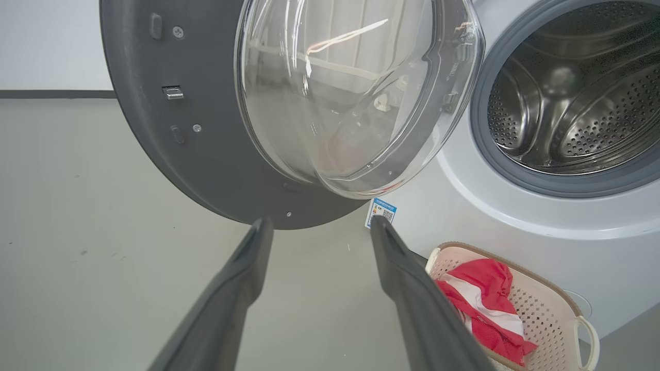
[request] Of the two, the point at [556, 71] and the point at [573, 292], which is closest to the camera?
A: the point at [573, 292] B: the point at [556, 71]
[reply] A
[request] What's the spatial distance between the point at [362, 277] and the point at [573, 292]?
A: 10 cm B: 43 cm C: 20 cm D: 91 cm
[reply] B
[request] What is the distance between the camera and the point at [494, 47]?
A: 42 cm B: 83 cm
[reply] A
[request] At what distance from the camera does the point at [362, 277] appear?
A: 60 cm B: 30 cm
[reply] A
